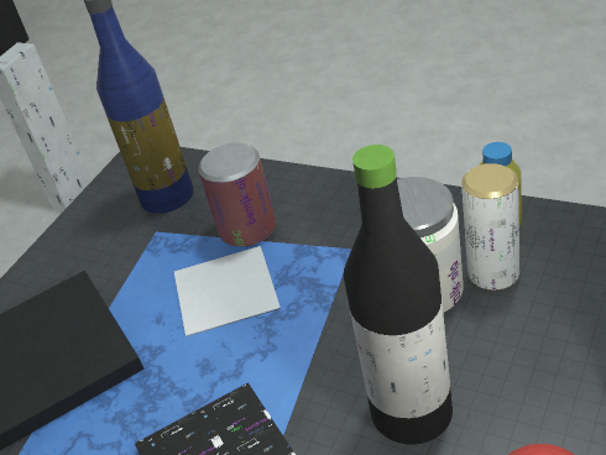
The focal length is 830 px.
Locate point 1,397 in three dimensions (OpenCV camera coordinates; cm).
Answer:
(-32.1, 18.2, 86.3)

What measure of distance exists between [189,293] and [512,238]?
0.366 metres

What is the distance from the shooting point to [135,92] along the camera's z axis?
97.3 centimetres

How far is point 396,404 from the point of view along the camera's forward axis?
0.734 meters

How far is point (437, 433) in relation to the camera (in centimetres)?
76.8

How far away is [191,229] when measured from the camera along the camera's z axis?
41.60 inches

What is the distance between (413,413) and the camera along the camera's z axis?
739 millimetres

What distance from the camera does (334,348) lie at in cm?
87.0

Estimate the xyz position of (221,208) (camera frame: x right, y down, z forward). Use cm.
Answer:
(-9.6, -2.3, 97.1)

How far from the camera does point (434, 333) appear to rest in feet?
2.260

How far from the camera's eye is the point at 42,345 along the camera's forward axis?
0.911m

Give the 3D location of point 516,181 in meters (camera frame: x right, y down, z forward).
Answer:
(0.205, -0.045, 0.817)

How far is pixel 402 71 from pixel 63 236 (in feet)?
5.106

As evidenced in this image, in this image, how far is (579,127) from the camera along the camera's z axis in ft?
6.885
